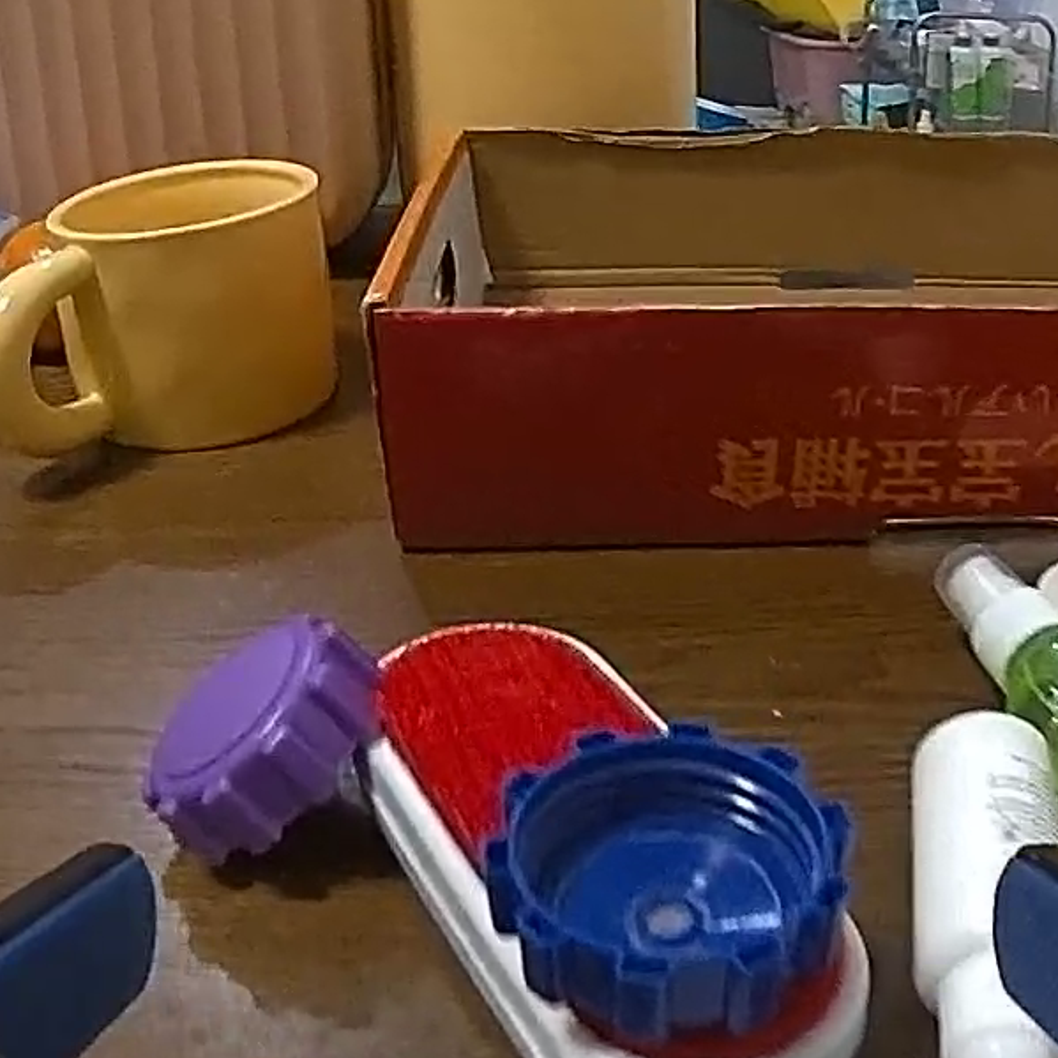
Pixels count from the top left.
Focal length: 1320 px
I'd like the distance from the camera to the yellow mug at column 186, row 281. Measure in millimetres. 398 mm or so.
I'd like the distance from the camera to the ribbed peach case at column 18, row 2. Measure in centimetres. The camera is 50.0 cm from the ribbed peach case at column 18, row 2.
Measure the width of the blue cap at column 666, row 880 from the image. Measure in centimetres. Approximately 5.1 cm.
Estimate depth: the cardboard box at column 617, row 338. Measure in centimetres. 32.8 cm from the camera.
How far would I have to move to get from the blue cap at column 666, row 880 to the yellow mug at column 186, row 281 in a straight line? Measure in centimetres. 27.7 cm or so.
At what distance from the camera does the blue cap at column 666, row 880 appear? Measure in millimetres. Looks like 197 mm.
